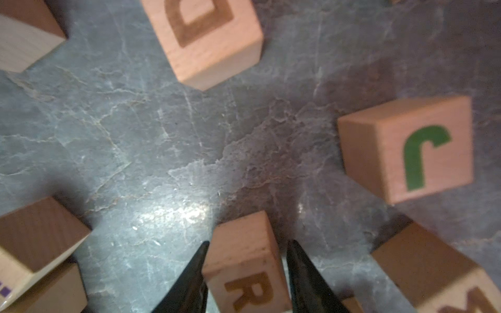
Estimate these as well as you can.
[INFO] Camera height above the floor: 88 millimeters.
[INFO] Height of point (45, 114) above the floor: 0 millimeters.
